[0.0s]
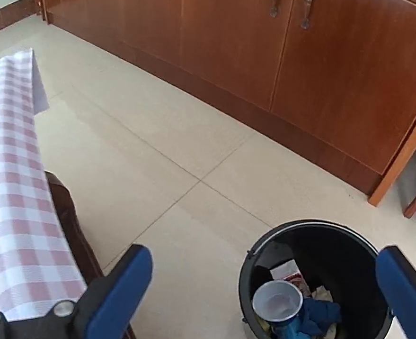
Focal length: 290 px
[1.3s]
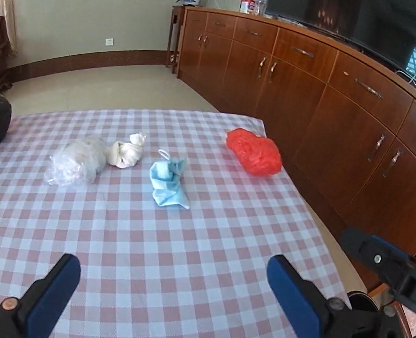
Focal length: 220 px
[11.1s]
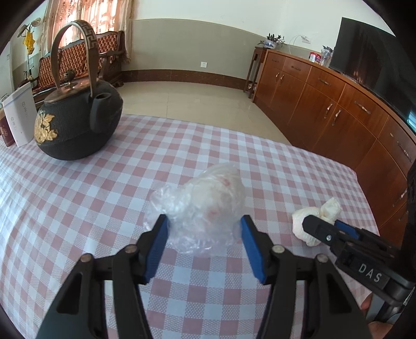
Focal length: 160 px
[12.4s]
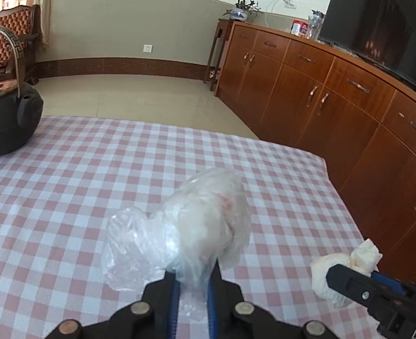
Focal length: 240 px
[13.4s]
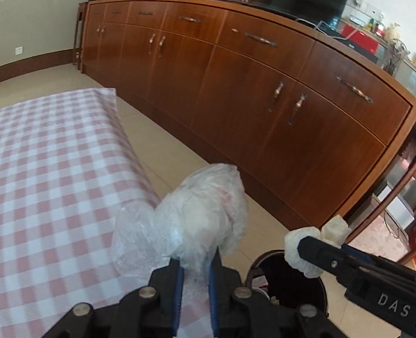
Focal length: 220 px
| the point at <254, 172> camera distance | 91.7 cm |
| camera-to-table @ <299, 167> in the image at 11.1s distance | 23.5 cm |
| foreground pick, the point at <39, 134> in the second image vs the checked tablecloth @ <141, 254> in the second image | the checked tablecloth @ <141, 254> in the second image |
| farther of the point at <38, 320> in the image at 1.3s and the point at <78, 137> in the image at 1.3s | the point at <78, 137> in the image at 1.3s |
